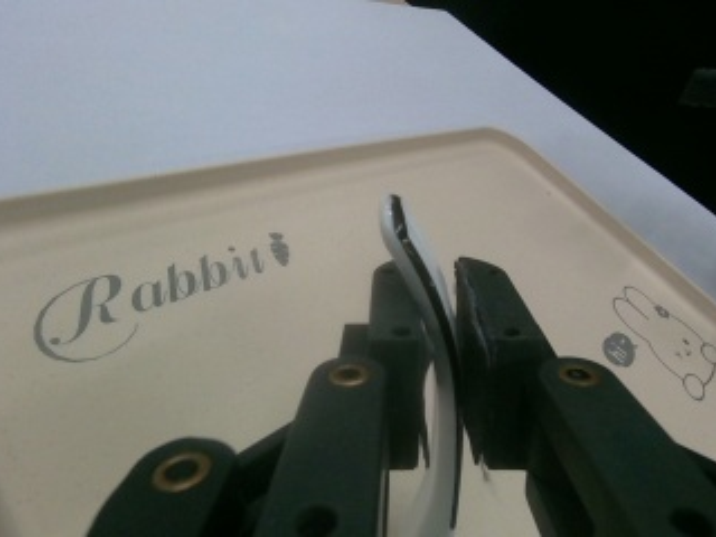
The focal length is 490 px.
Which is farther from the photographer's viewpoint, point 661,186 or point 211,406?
point 661,186

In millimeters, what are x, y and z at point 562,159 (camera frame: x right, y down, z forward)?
(184, -98, 424)

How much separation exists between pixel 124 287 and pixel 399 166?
18.1 centimetres

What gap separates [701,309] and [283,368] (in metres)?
0.299

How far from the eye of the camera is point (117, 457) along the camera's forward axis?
0.468ft

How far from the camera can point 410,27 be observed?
0.509 meters

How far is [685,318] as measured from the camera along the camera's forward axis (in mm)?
311

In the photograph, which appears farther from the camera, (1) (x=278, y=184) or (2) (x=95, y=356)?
(1) (x=278, y=184)

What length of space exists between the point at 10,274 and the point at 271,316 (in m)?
0.088

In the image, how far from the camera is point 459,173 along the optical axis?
1.085ft

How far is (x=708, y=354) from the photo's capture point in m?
0.292

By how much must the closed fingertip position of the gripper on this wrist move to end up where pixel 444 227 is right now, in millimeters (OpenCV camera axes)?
(33, -32, 168)

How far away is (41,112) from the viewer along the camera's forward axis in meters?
0.229

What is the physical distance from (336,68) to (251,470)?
1.187ft

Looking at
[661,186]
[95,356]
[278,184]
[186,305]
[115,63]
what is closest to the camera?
[95,356]

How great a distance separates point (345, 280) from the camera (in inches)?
8.79

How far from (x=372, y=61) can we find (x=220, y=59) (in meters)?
0.143

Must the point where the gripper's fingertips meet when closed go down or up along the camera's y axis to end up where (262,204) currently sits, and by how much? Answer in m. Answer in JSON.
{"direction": "up", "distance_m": 0.038}

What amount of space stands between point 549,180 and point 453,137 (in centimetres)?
8.8

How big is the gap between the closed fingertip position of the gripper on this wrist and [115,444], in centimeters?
10.3

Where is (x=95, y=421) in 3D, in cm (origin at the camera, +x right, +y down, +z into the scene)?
(-7.7, 4.5, 14.7)

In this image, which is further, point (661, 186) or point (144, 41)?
point (661, 186)

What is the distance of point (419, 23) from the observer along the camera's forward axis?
52.8 cm

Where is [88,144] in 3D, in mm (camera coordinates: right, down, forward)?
(-121, -56, 226)

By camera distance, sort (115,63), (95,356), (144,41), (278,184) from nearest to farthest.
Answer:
(95,356) < (278,184) < (115,63) < (144,41)

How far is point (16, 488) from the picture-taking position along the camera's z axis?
13.0 cm

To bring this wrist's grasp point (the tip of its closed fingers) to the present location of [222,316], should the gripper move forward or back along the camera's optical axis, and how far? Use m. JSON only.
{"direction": "forward", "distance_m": 0.074}
